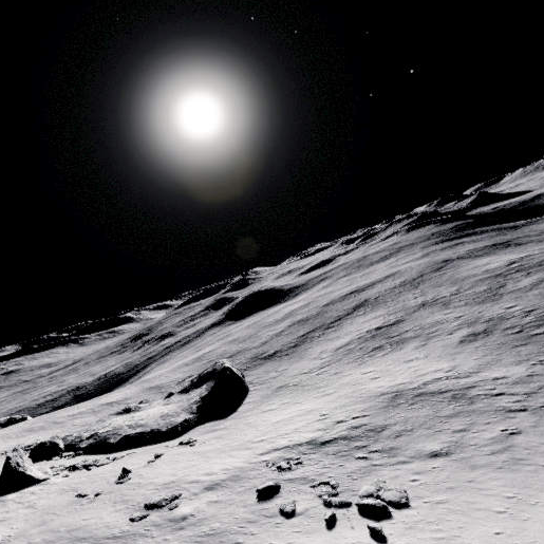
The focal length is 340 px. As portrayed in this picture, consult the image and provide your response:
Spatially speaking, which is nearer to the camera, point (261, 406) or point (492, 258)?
point (261, 406)

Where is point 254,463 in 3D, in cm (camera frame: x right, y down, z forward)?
(-123, 1283, 2194)

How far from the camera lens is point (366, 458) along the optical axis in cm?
1933

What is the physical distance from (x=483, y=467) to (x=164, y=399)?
47422 mm

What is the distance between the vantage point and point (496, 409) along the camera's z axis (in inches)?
843

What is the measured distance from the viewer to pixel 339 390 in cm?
3418

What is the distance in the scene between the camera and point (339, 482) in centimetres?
1739

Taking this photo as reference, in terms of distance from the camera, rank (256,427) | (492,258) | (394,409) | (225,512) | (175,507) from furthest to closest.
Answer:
1. (492,258)
2. (256,427)
3. (394,409)
4. (175,507)
5. (225,512)

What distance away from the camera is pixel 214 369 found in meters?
53.6

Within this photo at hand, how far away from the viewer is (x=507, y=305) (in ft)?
139

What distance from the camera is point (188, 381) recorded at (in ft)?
187

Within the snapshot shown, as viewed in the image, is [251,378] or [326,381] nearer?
[326,381]

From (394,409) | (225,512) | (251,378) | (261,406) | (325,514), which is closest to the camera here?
(325,514)

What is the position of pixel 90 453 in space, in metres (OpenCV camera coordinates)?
(-20.27, 20.40, 36.07)

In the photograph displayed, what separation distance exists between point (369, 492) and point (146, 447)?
26910 mm

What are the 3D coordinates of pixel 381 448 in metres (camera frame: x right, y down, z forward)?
(6.59, 10.75, 20.23)

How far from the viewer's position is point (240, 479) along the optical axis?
19.8m

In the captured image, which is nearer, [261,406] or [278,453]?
[278,453]

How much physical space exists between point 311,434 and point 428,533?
43.5 feet

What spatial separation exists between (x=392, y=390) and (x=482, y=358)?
29.7 ft

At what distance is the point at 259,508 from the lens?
16.0 metres

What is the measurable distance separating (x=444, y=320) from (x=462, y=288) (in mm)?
13952

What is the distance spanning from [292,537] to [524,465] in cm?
1124
